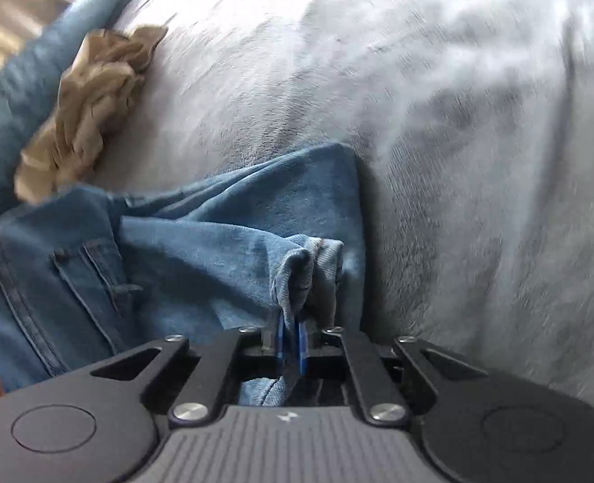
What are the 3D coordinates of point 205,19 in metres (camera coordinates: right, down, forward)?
(-0.137, -0.336, 0.413)

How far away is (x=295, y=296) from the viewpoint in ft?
0.443

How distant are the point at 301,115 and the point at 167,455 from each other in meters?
0.238

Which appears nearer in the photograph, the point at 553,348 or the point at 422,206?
the point at 553,348

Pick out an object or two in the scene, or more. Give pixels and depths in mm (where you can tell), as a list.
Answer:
- dark blue fabric (6, 129)
- crumpled tan cloth (91, 107): 384 mm

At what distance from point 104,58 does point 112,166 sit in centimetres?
19.7

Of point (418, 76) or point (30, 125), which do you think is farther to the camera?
point (30, 125)

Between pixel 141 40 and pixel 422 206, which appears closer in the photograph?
pixel 422 206

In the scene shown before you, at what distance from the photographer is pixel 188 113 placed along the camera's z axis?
32.7cm

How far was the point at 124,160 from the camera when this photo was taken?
37.5 cm

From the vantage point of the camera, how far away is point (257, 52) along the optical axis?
302mm

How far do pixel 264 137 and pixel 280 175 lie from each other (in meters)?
0.085

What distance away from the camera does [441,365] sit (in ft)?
0.247

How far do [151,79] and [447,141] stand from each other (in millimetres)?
430

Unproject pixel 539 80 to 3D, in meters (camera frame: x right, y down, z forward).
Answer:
(0.169, -0.111, 0.167)

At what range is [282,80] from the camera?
0.873 ft

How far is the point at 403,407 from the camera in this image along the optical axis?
58 mm

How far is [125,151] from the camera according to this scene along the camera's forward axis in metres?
0.383
